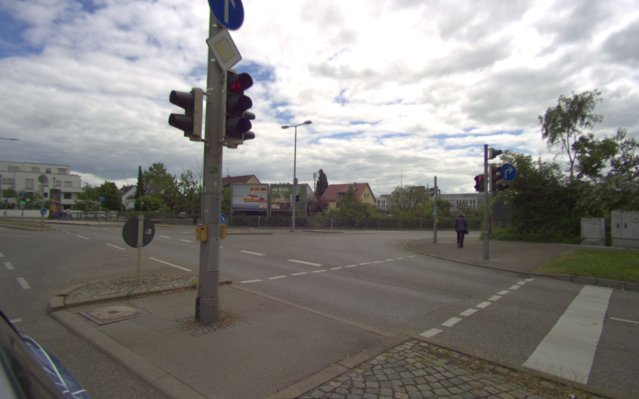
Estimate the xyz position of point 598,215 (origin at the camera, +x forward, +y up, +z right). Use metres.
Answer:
(13.65, -0.69, 11.67)

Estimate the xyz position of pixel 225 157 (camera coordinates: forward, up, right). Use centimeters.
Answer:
(433, 52, -117)

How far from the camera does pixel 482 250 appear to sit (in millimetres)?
11933

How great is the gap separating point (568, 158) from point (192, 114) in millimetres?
16843

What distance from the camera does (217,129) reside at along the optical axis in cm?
424

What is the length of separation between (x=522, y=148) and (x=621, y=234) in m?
4.86

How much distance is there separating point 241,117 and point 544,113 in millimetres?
17446

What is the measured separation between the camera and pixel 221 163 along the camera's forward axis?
4246mm

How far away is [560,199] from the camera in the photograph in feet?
51.5

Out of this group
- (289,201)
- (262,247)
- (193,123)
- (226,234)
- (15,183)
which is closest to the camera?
(193,123)

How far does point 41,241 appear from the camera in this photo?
1422cm

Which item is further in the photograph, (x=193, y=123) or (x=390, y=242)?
(x=390, y=242)

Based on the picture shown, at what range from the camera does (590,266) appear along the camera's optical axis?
791cm

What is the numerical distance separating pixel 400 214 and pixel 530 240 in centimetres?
2333

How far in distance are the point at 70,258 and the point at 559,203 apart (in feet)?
62.0

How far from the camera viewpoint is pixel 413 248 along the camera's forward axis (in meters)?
13.3

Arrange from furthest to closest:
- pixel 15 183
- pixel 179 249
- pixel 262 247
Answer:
pixel 15 183, pixel 262 247, pixel 179 249

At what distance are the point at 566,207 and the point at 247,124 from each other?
1661 cm

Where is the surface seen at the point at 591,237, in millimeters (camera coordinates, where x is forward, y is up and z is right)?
(13828, -1579, 11539)

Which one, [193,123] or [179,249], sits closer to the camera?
[193,123]

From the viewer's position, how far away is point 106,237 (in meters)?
16.4

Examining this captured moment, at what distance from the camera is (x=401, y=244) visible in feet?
48.5
